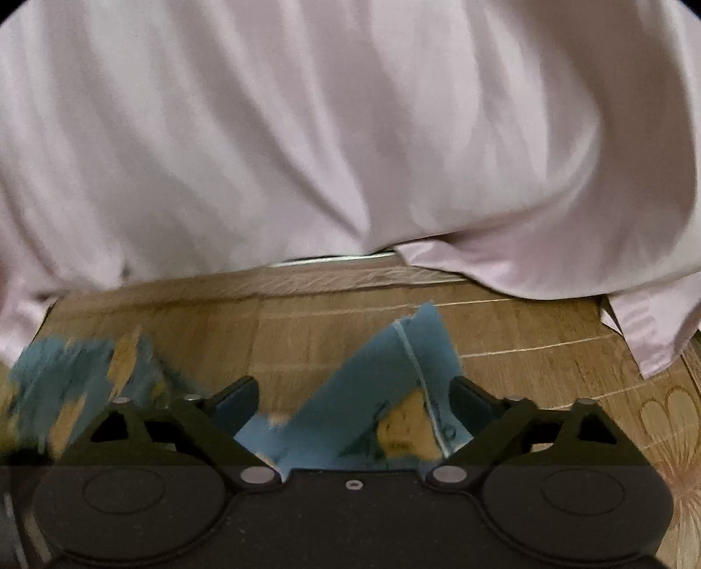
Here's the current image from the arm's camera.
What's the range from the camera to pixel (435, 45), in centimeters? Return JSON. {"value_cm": 20.3}
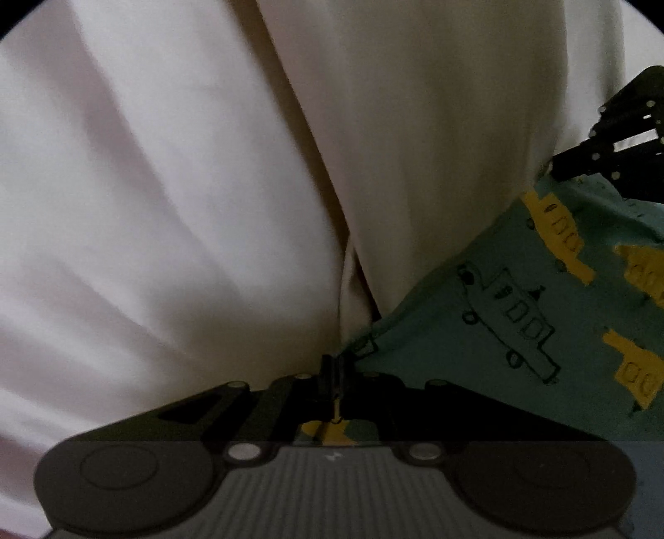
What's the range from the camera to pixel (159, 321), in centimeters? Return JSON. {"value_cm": 11.5}
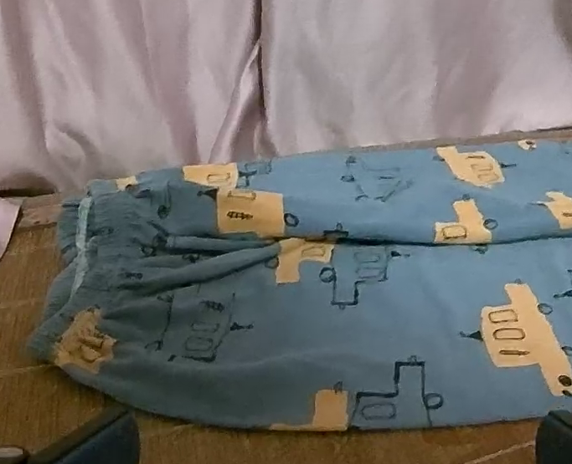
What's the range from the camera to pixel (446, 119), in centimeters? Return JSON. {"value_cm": 54.4}
